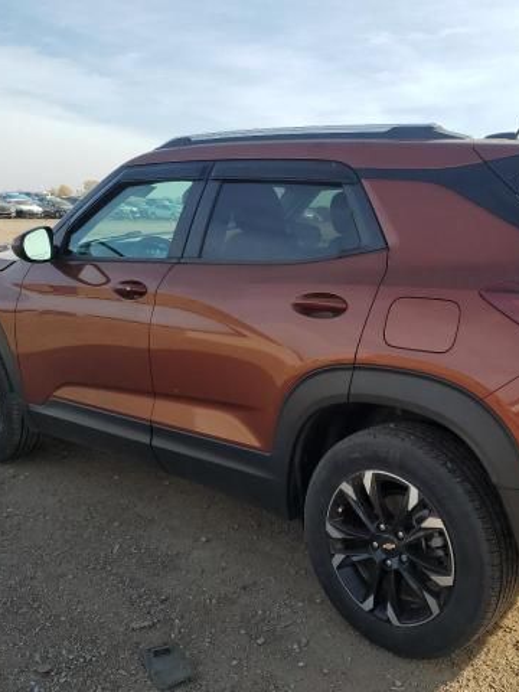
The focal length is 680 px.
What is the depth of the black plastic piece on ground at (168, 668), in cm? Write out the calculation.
Edges: (159, 645), (177, 687)
Physical span ≈ 16.2 cm
Span in pixels = √((177 - 159)² + (687 - 645)²) = 46 px
Depth = focal length × physical span / span in pixels = 680 × 16.2 / 46 = 239.5 cm
